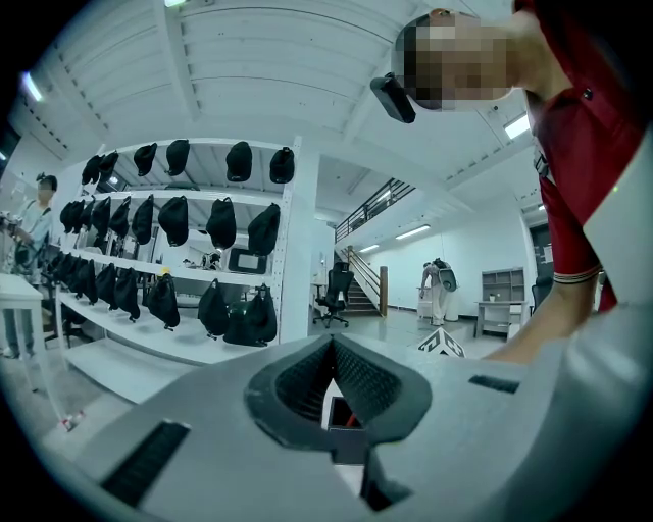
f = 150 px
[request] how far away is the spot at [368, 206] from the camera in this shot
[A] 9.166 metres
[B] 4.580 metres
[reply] [B]
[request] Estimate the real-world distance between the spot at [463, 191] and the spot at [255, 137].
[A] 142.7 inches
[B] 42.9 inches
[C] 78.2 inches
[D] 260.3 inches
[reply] [A]
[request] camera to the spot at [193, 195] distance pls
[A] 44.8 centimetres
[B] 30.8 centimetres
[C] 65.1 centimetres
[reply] [C]
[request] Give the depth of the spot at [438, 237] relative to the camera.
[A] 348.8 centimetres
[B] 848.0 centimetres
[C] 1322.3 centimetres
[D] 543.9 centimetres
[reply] [A]
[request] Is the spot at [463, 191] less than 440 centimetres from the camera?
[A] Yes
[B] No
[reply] [A]
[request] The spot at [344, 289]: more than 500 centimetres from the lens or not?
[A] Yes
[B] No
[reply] [B]
